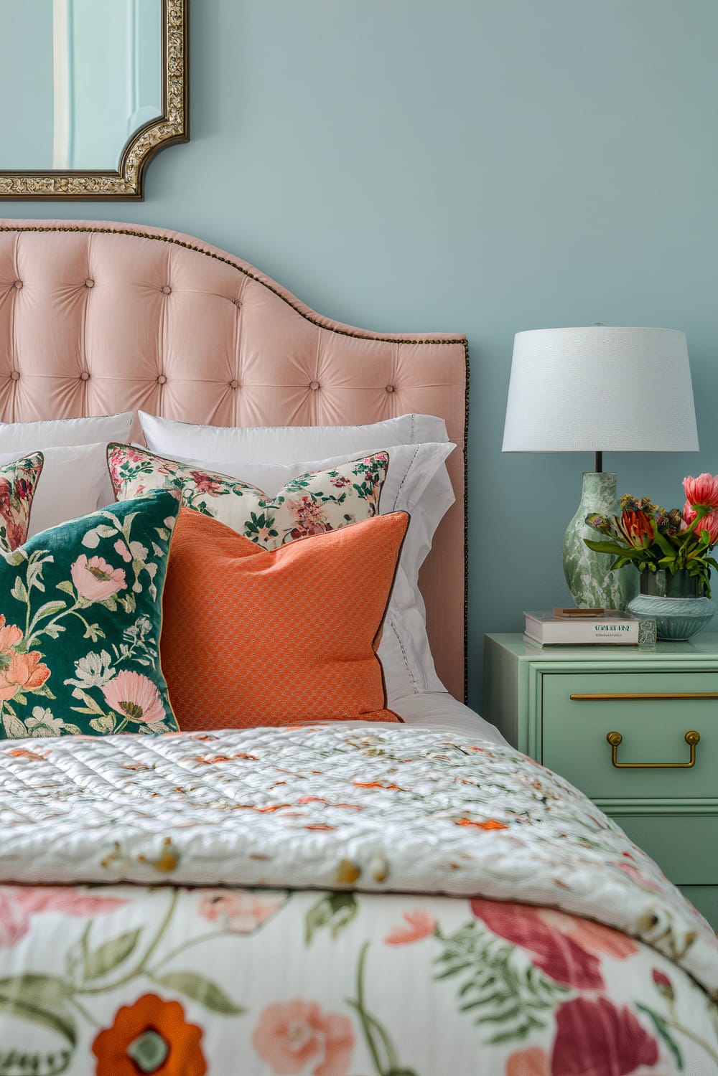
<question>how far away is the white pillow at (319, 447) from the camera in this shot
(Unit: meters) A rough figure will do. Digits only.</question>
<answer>2.9</answer>
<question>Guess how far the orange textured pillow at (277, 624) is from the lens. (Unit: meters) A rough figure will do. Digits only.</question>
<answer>2.3</answer>
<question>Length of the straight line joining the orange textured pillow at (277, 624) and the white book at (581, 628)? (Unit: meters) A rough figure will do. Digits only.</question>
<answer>0.8</answer>
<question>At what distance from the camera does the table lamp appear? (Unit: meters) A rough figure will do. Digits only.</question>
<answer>2.8</answer>
